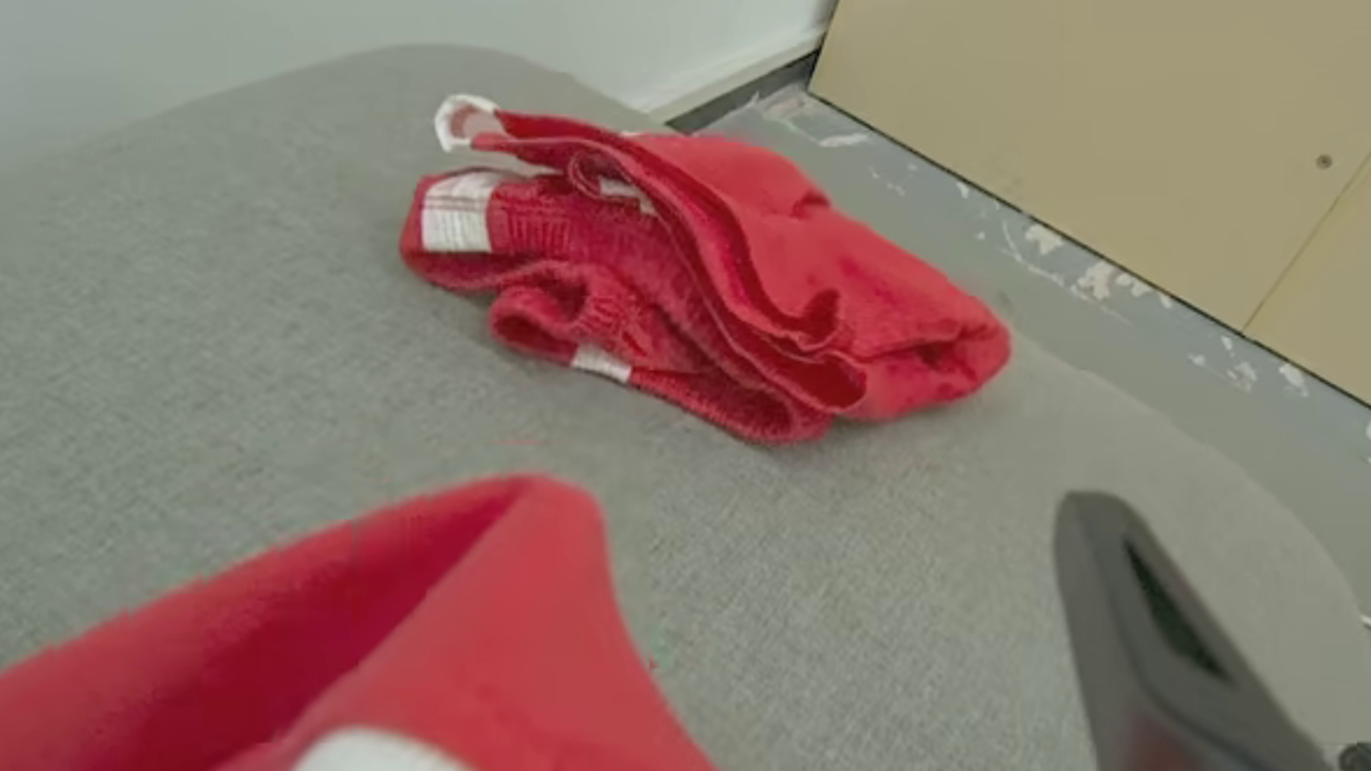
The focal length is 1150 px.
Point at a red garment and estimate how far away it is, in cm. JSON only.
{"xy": [678, 269], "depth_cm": 35.0}
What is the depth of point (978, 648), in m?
0.33
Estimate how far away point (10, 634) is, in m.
0.23
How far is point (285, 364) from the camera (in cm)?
32.3
